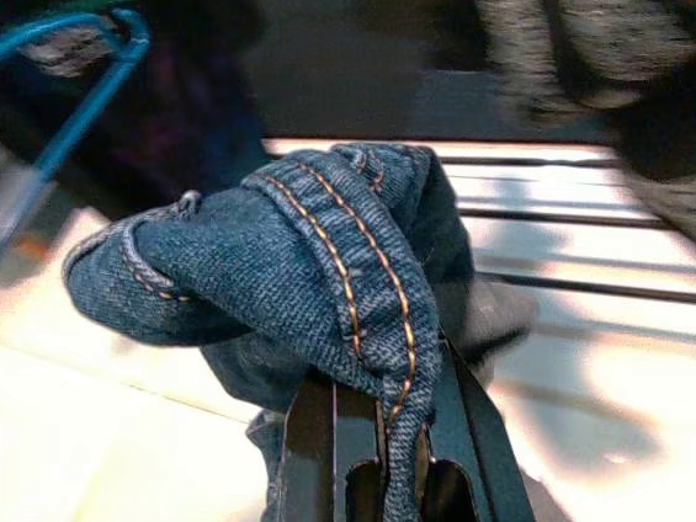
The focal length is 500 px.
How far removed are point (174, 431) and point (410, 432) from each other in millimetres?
869

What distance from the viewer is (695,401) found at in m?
0.660

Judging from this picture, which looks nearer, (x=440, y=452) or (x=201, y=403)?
(x=440, y=452)

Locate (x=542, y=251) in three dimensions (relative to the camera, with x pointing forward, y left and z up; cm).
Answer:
(80.3, -31.0, 1.5)

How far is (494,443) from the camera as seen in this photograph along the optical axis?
72 millimetres

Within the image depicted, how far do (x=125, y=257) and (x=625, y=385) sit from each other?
29.23 inches

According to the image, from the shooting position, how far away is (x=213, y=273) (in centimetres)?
7.8

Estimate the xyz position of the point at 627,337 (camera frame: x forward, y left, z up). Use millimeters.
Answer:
(720, -396, -109)

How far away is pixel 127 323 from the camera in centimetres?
9.7

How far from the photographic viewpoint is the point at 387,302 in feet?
0.246

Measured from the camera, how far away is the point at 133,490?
2.670 feet

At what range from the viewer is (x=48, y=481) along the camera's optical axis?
84.7 centimetres

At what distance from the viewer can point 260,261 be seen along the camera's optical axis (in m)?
0.078

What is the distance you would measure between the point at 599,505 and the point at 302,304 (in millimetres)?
705

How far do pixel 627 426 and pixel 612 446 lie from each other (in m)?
0.033

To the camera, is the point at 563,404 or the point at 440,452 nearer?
the point at 440,452

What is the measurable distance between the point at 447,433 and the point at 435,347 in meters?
0.012

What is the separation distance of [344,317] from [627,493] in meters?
0.710

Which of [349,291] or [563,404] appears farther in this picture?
[563,404]

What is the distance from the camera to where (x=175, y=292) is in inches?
3.66

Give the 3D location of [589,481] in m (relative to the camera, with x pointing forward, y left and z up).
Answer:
(0.646, -0.304, -0.279)
